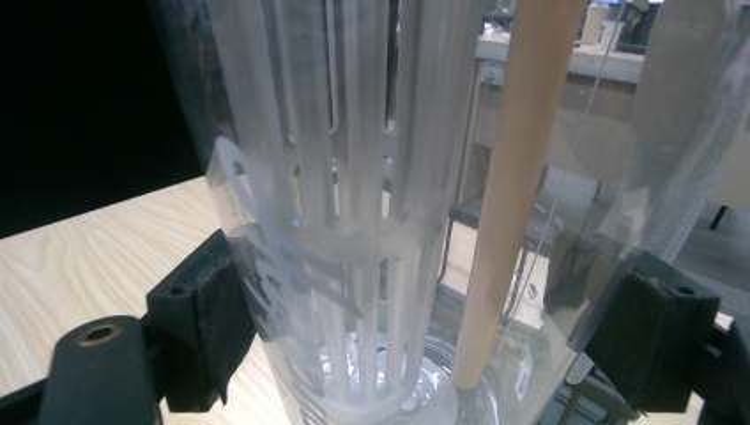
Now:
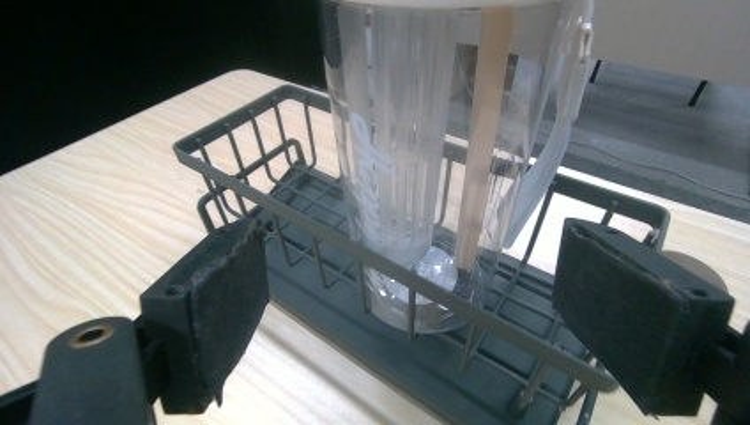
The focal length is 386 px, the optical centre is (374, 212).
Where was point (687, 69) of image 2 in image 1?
[704, 194]
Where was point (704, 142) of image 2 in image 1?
[730, 266]
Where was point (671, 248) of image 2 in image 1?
hidden
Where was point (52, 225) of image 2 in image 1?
[124, 257]
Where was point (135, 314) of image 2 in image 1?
hidden
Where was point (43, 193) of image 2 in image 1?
[119, 230]
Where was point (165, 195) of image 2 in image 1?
hidden
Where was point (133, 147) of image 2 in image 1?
[199, 202]
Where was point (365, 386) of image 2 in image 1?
out of view
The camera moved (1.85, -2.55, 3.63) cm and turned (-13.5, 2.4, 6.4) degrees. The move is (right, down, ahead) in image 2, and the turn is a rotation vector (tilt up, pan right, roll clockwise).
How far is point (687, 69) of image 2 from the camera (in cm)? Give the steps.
Match in image 1: (704, 194)
Lens distortion: small
Without the rotation = (704, 194) rotated by (13.5, -2.4, -6.4) degrees = (683, 65)
Shift in x = 683 - 687 = -4 px, too small to triangulate
Depth by eye ≈ 130.0 cm
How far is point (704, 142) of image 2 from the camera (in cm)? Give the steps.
Match in image 1: (730, 266)
Lens distortion: small
Without the rotation = (730, 266) rotated by (13.5, -2.4, -6.4) degrees = (702, 136)
Shift in y = 136 - 142 = -6 px, too small to triangulate
Depth by eye ≈ 150.1 cm
